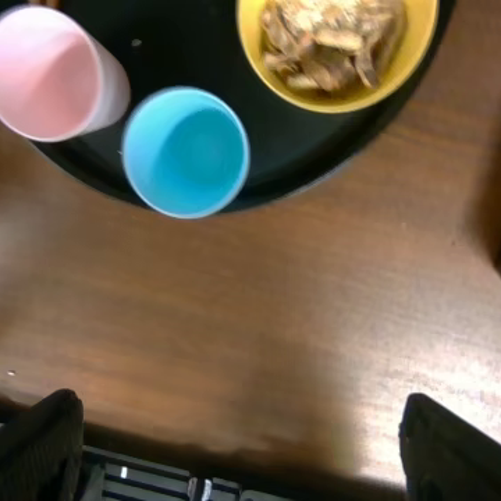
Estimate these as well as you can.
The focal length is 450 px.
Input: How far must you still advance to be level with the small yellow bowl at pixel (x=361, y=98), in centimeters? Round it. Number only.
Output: 23
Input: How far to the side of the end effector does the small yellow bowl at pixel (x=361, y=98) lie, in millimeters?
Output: right 78
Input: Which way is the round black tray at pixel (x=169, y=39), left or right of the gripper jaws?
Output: left
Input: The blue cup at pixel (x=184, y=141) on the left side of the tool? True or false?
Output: true
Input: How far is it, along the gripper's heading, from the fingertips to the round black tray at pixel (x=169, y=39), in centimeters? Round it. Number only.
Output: 30
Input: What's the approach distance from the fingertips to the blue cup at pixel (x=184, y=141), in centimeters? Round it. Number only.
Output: 27
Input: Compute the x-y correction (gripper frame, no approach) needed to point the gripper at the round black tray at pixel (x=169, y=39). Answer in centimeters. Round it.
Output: left 5 / up 7
